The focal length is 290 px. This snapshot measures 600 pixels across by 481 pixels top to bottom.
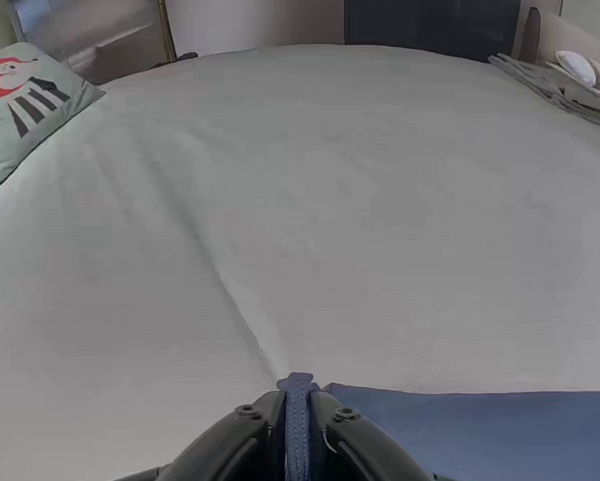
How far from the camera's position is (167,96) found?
1.518 feet

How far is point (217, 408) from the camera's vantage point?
4.54 inches

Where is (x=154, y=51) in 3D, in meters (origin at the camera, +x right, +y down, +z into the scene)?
(-1.008, -1.349, 1.603)

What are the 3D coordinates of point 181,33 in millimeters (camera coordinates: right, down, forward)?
(-937, -1675, 1830)

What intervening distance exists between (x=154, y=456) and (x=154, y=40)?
2340 millimetres

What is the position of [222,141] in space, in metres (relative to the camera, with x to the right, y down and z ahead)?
(-0.082, -0.108, 0.294)

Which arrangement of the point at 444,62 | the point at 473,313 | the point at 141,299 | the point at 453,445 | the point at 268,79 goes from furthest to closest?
the point at 444,62, the point at 268,79, the point at 141,299, the point at 473,313, the point at 453,445

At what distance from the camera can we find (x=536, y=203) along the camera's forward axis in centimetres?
20.4

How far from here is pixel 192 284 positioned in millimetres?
166

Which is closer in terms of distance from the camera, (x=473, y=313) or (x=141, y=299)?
(x=473, y=313)

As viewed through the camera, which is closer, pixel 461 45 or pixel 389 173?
pixel 389 173

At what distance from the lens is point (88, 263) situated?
0.611 feet

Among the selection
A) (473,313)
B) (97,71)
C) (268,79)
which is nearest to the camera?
(473,313)

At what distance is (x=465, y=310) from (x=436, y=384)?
0.05 meters

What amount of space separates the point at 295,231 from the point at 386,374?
4.16 inches

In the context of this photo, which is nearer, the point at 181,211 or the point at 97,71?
the point at 181,211

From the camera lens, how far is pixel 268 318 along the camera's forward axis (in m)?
0.15

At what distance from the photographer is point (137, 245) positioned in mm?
194

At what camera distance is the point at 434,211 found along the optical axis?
0.20m

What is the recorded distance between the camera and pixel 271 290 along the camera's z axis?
16.0 centimetres

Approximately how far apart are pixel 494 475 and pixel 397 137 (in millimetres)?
289

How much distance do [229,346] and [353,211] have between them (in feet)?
0.40

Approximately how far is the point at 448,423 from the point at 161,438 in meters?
0.14
